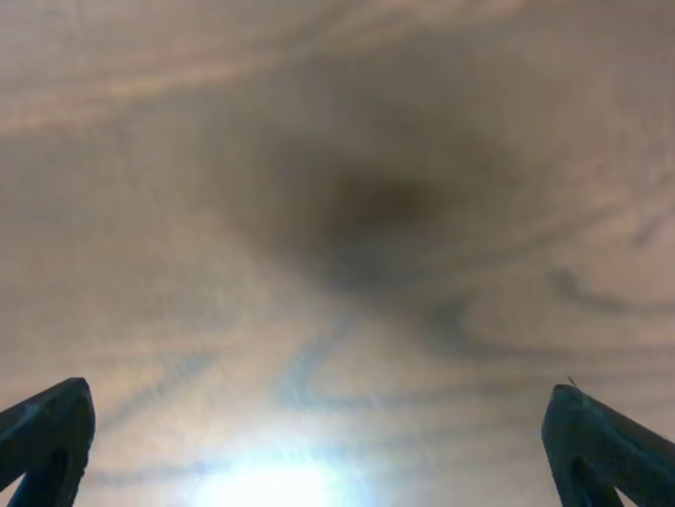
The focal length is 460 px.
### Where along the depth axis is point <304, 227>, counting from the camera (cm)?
approx. 28.4 centimeters

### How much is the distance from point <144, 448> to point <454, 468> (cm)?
approx. 17.4 centimeters

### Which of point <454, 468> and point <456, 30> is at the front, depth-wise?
point <454, 468>

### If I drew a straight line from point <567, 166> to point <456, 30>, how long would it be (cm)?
approx. 12.0 centimeters

